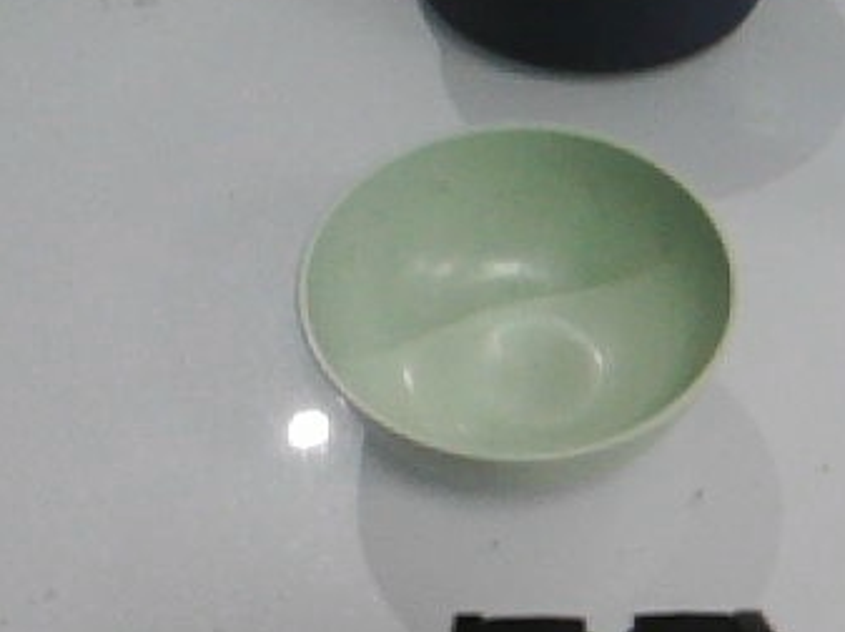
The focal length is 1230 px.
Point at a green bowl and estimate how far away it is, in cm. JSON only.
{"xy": [520, 292], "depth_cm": 45.0}
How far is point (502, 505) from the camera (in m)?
0.399
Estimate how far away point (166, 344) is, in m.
0.429
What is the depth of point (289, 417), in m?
0.415
